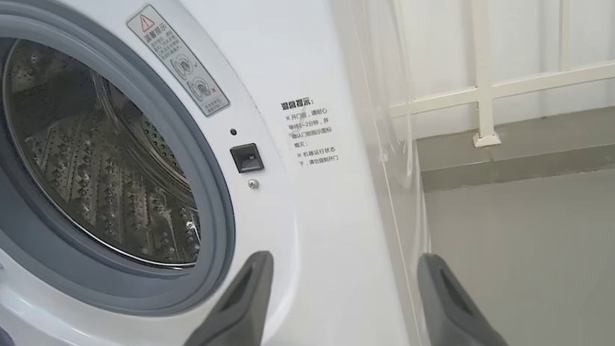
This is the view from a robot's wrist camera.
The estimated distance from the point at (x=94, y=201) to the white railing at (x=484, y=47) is 91 cm.
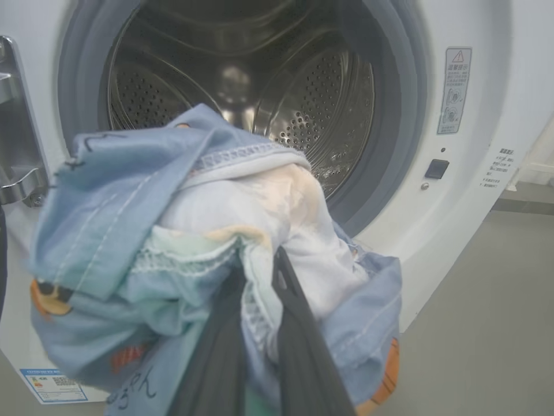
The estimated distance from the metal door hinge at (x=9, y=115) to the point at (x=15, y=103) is 1 cm.
